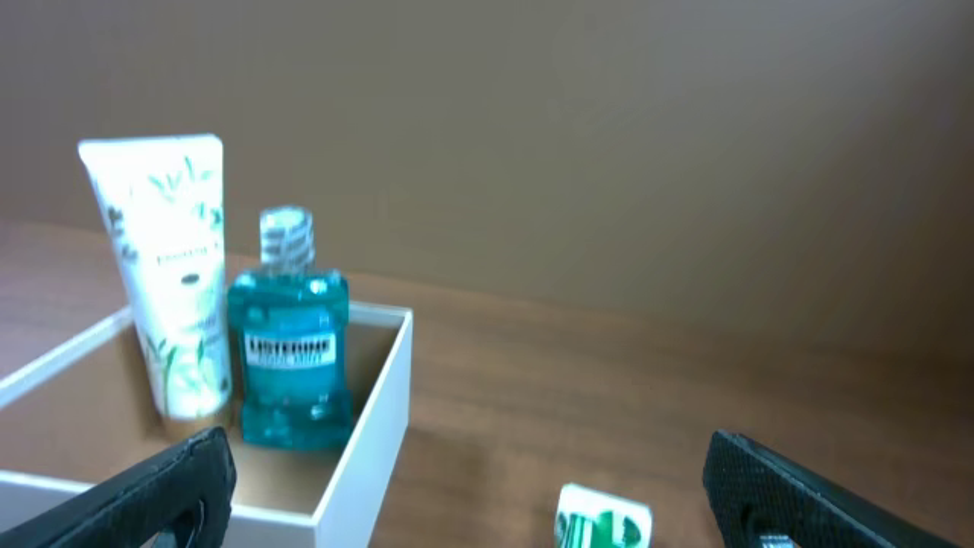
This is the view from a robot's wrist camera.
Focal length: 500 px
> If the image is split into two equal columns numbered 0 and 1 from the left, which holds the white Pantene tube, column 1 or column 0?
Column 0
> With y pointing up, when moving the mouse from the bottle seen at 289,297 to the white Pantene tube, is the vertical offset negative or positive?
Positive
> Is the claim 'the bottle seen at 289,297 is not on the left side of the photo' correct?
No
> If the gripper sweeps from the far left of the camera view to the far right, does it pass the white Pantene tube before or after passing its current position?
Before
